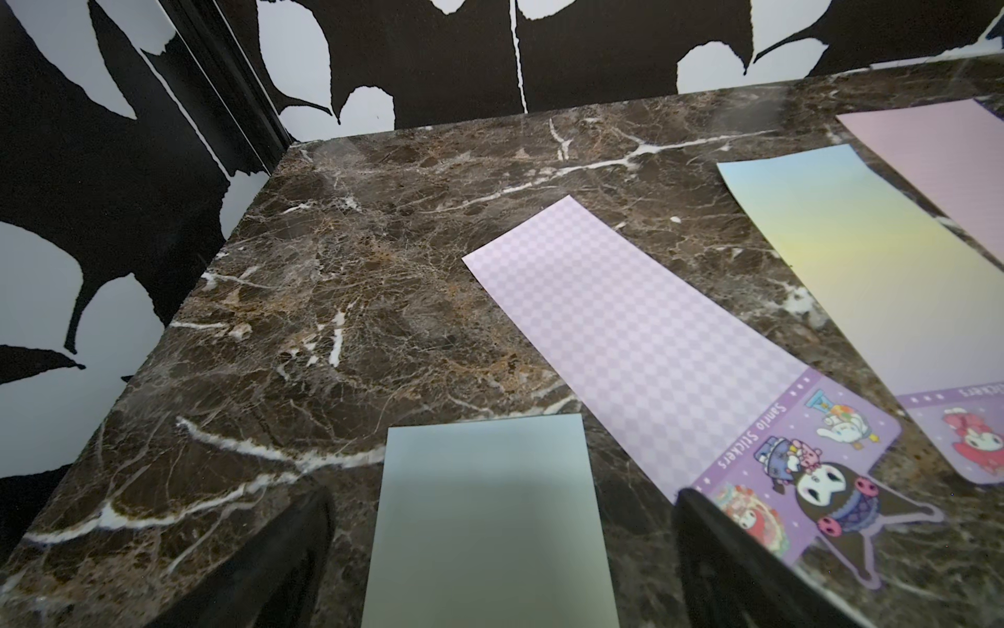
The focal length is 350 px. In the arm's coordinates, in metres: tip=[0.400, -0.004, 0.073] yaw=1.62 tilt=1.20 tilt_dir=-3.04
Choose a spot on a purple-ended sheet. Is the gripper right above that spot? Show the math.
Purple-ended sheet: pixel (727, 419)
Spot straight below the gripper: (514, 547)
Error right in the image ≈ 0.098 m
Error up in the image ≈ 0.043 m
Image right, in the arm's axes = (cos(yaw), sin(yaw)) = (cos(1.62), sin(1.62)) = (-0.049, 0.999)
Image up, in the arm's axes = (-sin(yaw), cos(yaw)) = (-0.999, -0.049)
Move = error right × image right + error up × image up = 0.098 × (-0.049, 0.999) + 0.043 × (-0.999, -0.049) = (-0.048, 0.096) m
Goal = tip + move = (0.400, -0.004) + (-0.048, 0.096) = (0.352, 0.092) m
Length of the move = √((-0.048)² + 0.096²) = 0.107 m
Lined up (within 0.02 m)? 0.107 ≥ 0.02, so no
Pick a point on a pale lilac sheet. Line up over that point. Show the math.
Pale lilac sheet: pixel (908, 138)
Spot straight below the gripper: (514, 547)
Error right in the image ≈ 0.302 m
Error up in the image ≈ 0.231 m
Image right, in the arm's axes = (cos(yaw), sin(yaw)) = (cos(1.62), sin(1.62)) = (-0.049, 0.999)
Image up, in the arm's axes = (-sin(yaw), cos(yaw)) = (-0.999, -0.049)
Move = error right × image right + error up × image up = 0.302 × (-0.049, 0.999) + 0.231 × (-0.999, -0.049) = (-0.246, 0.290) m
Goal = tip + move = (0.400, -0.004) + (-0.246, 0.290) = (0.154, 0.286) m
Length of the move = √((-0.246)² + 0.290²) = 0.380 m
Lined up already (within 0.02 m)? 0.380 ≥ 0.02, so no
